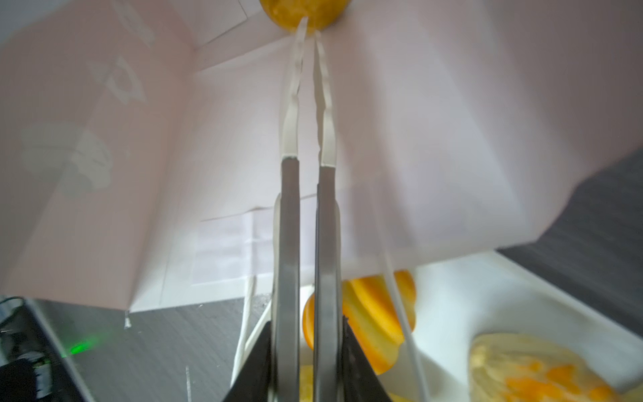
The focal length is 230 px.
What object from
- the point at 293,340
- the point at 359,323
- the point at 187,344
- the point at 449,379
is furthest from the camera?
the point at 187,344

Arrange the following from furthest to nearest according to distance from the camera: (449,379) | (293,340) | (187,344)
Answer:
(187,344), (449,379), (293,340)

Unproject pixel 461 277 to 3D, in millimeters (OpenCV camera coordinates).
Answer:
(112, 51, 164)

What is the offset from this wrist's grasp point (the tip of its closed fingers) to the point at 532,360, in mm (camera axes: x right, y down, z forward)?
(123, 29, 27)

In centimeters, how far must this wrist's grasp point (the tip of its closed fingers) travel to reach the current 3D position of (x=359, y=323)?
6.3

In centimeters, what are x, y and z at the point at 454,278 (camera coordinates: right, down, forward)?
(10.8, 5.2, 16.5)

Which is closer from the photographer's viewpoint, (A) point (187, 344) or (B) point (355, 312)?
(B) point (355, 312)

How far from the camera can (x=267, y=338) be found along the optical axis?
0.252 ft

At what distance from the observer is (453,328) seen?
0.540 ft

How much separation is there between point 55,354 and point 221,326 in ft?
0.89

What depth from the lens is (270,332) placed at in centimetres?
7.9

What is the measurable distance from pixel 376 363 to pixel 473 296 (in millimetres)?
138

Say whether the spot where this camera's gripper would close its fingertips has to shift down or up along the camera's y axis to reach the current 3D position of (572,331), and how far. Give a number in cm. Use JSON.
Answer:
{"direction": "down", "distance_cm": 2.6}

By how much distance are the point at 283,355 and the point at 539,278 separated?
0.18m

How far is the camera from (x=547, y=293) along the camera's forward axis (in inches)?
5.76

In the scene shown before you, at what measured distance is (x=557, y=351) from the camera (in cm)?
12.5

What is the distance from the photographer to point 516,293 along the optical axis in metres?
0.15

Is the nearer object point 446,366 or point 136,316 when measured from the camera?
point 446,366

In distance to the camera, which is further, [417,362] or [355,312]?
[417,362]

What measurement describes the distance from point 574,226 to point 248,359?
8.32 inches

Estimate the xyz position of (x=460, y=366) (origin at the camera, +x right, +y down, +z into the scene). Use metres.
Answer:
(0.111, 0.110, 0.162)

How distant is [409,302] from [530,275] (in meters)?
0.08

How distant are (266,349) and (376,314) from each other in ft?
0.30

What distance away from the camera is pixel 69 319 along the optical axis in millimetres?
303

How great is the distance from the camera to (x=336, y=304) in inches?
2.75

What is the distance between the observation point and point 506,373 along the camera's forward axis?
0.12 metres

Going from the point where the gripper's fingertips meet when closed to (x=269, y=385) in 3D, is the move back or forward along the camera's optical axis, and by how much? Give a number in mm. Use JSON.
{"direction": "back", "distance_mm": 23}
